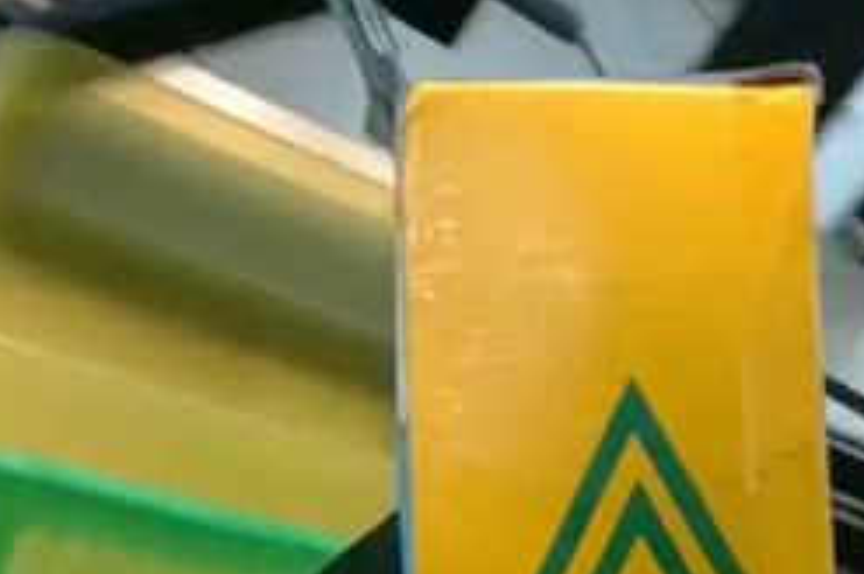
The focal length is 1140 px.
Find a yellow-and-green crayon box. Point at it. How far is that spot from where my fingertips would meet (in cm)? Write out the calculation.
Where the fingertips would meet: at (577, 551), depth ≈ 11.0 cm
Yellow-and-green crayon box: at (620, 554), depth ≈ 6.8 cm
Forward = object depth - fingertip depth = 6.8 - 11.0 = -4.2 cm
Right of the fingertips ≈ -0.1 cm
Down from the fingertips ≈ -0.7 cm
Straight-line distance = sqrt(forward^2 + right^2 + down^2) = sqrt((-4.2)^2 + (-0.1)^2 + (-0.7)^2) = 4.3 cm
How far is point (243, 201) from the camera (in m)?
0.319
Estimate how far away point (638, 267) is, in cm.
6.9
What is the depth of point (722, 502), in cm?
6.9
